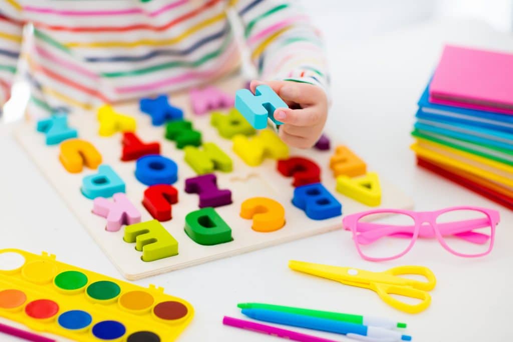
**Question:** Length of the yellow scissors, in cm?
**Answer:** 11.9 centimetres

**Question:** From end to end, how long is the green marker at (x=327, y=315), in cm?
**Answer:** 13.1 centimetres

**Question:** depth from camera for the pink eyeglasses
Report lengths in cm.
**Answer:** 93.1 centimetres

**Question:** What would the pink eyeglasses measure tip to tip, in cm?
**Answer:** 12.9 centimetres

